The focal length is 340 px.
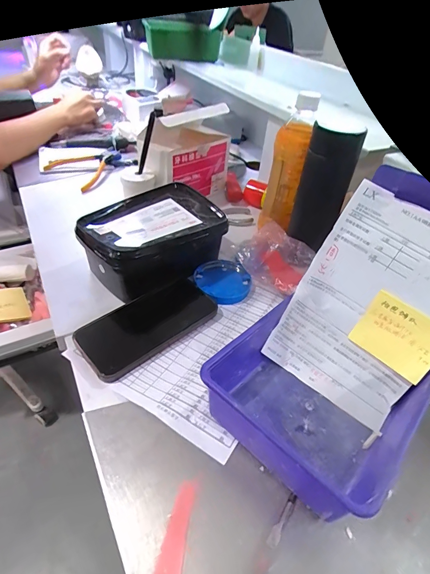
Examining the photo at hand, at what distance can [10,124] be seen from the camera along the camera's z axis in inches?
28.79

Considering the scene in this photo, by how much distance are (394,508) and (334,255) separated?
0.229m

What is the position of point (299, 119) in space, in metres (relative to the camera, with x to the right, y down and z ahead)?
(0.116, -0.227, 0.462)

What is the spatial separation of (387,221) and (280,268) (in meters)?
0.182

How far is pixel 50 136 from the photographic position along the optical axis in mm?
776

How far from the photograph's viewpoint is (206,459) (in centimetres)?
29.3

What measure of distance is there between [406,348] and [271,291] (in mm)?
192

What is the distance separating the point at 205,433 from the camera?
312 millimetres

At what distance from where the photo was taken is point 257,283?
0.481 metres

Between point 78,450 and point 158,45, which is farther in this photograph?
point 78,450

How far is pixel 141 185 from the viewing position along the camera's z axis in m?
0.557

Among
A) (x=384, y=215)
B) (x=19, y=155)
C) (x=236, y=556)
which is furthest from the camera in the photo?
(x=19, y=155)

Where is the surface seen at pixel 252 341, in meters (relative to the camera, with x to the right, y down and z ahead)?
(0.037, 0.053, 0.333)

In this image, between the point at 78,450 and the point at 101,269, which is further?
the point at 78,450

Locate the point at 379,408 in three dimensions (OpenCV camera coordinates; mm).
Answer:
(165, 123, 342)

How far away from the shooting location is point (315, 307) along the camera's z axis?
371 millimetres

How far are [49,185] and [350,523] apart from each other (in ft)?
2.291

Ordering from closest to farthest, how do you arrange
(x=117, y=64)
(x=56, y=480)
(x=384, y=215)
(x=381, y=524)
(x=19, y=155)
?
(x=381, y=524)
(x=384, y=215)
(x=19, y=155)
(x=56, y=480)
(x=117, y=64)

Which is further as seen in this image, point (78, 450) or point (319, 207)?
point (78, 450)

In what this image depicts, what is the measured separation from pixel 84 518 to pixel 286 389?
0.948 meters

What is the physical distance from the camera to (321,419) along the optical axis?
1.082ft

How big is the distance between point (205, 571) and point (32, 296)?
0.577 metres

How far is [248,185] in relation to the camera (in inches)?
25.53
